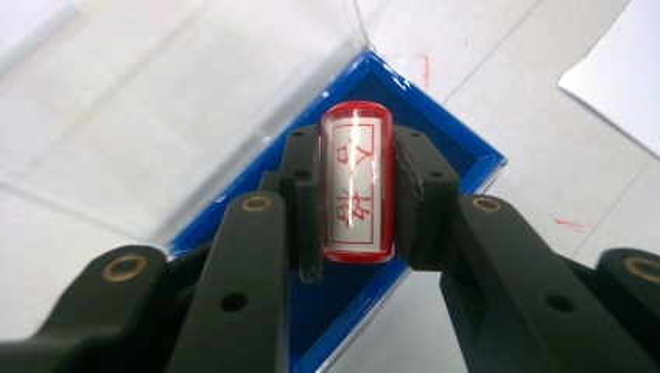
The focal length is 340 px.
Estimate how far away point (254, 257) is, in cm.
6.3
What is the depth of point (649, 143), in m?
0.163
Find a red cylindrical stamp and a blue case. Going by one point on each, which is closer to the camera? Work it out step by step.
Red cylindrical stamp: pixel (355, 123), depth: about 10.1 cm
Blue case: pixel (333, 302), depth: about 14.3 cm
Comparison: 10.1 < 14.3
Answer: red cylindrical stamp
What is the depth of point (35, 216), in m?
0.171
